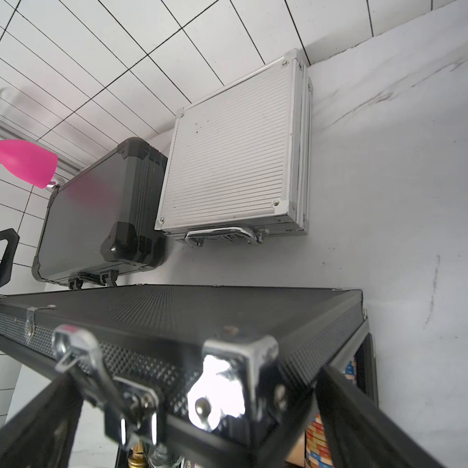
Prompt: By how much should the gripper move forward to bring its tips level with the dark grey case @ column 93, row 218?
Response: Roughly 36.5 cm.

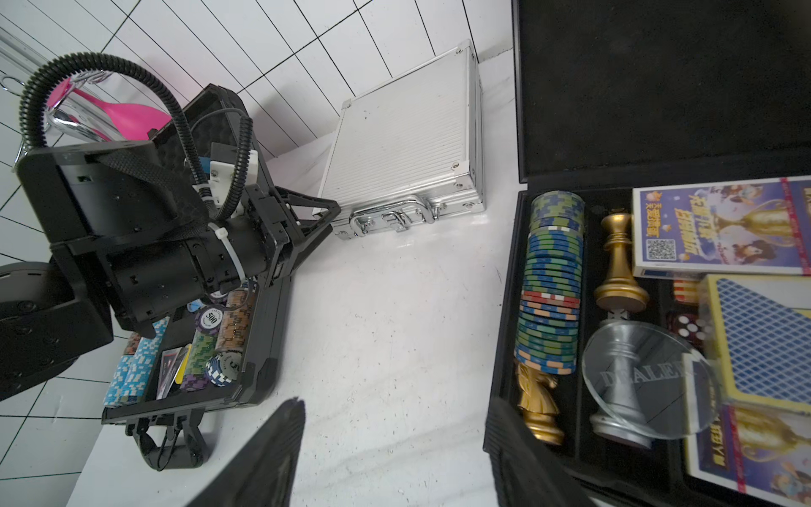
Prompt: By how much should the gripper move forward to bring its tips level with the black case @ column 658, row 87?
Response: Roughly 17.3 cm.

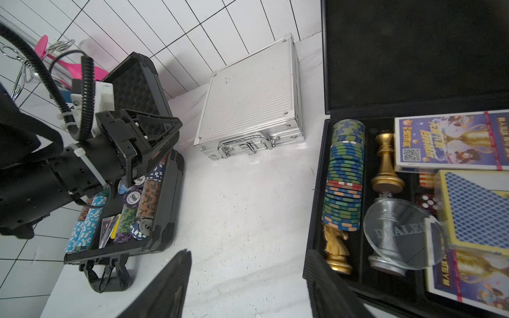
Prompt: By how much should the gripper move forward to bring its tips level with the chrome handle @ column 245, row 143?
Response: Roughly 25.6 cm.

